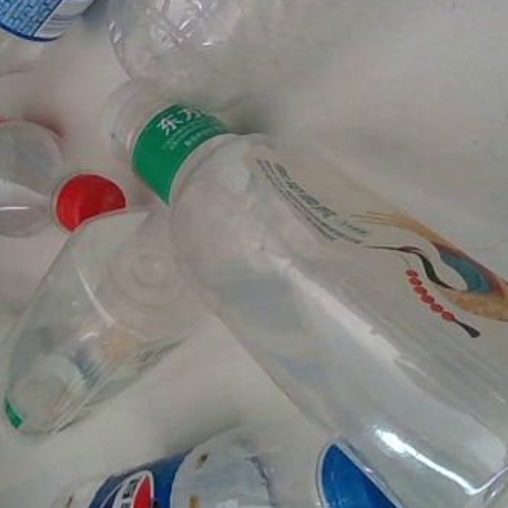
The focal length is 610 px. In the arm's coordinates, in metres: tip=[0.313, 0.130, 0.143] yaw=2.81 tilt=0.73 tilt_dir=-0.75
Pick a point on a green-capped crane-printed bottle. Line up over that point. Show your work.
Green-capped crane-printed bottle: at (392, 319)
Where the gripper would land: (465, 315)
Offset right in the image: about -0.016 m
Offset up in the image: about -0.002 m
Image right, in the arm's axes = (cos(yaw), sin(yaw)) = (cos(2.81), sin(2.81)) = (-0.946, 0.326)
Image up, in the arm's axes = (-sin(yaw), cos(yaw)) = (-0.326, -0.946)
Move = offset right * image right + offset up * image up = -0.016 * (-0.946, 0.326) + (-0.002) * (-0.326, -0.946) = (0.016, -0.003) m
New position = tip + move = (0.313, 0.130) + (0.016, -0.003) = (0.329, 0.127) m
Length of the move = sqrt(0.016^2 + (-0.003)^2) = 0.016 m
Lined up to begin with (within 0.02 m)? 0.016 < 0.02, so yes
